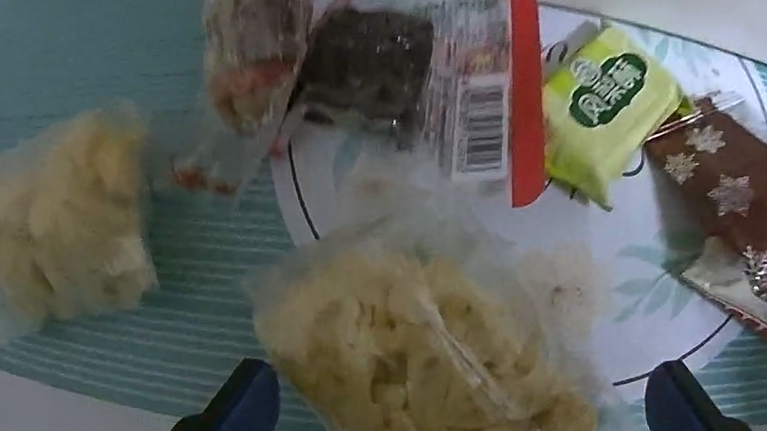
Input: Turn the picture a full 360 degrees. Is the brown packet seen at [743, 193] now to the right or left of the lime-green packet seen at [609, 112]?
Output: right
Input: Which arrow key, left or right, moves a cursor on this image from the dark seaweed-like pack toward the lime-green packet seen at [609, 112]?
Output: right
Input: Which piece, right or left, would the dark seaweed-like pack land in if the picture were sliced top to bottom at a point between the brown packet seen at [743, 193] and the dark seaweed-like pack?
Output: left
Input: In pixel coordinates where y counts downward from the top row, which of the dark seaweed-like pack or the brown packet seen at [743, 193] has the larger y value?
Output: the brown packet
